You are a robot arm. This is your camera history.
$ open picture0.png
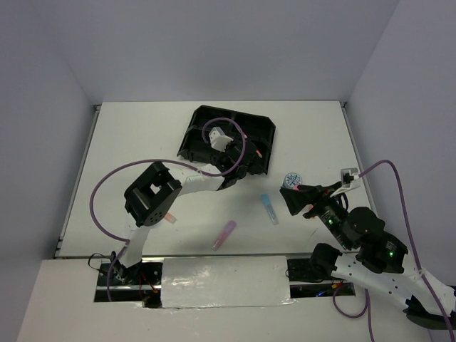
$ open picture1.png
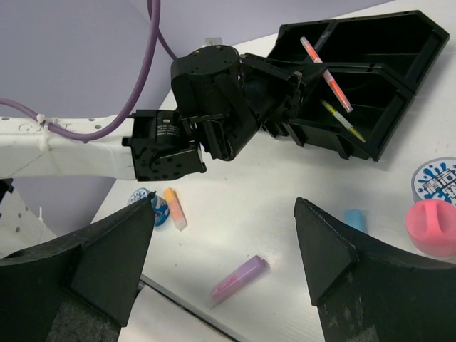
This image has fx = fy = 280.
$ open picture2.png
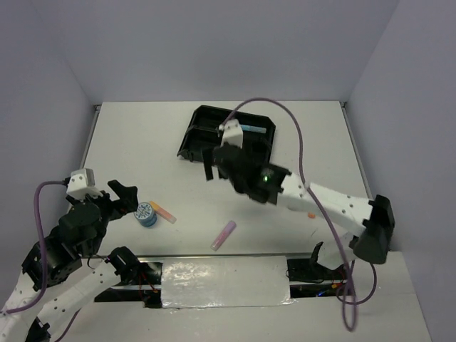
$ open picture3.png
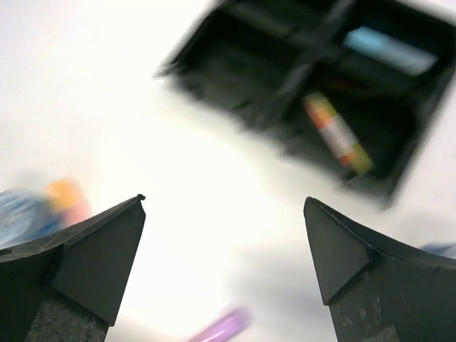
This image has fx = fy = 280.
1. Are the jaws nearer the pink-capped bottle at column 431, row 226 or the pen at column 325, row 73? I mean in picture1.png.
the pink-capped bottle
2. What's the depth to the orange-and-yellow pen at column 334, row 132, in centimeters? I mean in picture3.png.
39.0cm
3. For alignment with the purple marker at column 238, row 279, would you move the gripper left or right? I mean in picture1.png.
right
